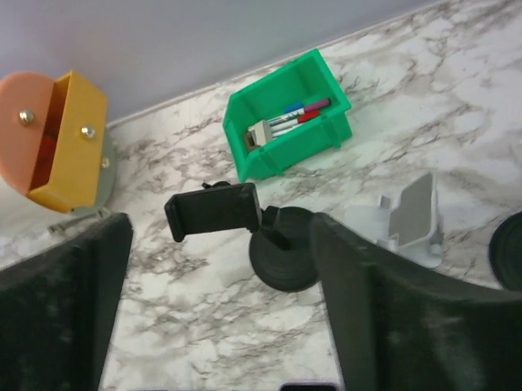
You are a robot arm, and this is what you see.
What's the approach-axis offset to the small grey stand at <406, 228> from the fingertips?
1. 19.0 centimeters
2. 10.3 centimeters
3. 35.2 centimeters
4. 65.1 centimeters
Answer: 2
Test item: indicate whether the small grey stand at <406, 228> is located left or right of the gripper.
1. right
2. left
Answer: 1
